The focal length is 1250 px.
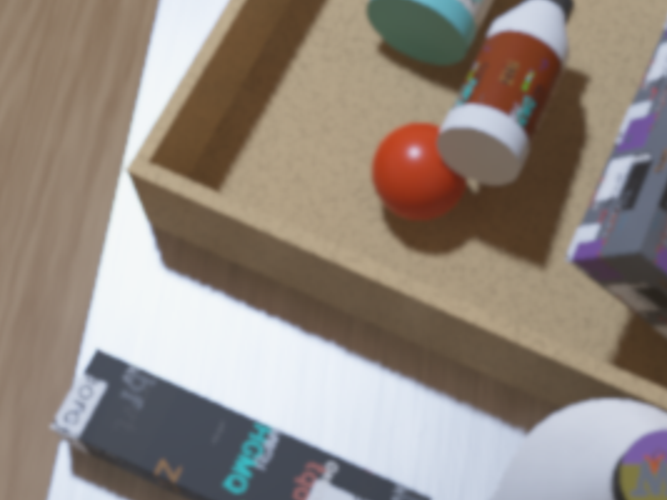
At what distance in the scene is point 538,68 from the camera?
0.683 meters

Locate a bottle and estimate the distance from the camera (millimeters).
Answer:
[508, 88], 672 millimeters

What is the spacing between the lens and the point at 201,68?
2.293 ft

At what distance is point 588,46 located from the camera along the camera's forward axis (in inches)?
30.81

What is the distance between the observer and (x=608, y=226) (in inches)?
24.23

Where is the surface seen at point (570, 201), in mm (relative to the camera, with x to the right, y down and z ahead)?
(143, -29, 745)

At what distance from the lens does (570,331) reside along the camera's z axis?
0.716 metres

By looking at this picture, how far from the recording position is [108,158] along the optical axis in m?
1.760

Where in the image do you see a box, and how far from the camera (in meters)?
(243, 468), 0.656 meters

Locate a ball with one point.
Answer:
(415,173)

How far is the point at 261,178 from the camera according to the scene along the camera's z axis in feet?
2.471

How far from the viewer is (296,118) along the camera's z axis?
767 mm
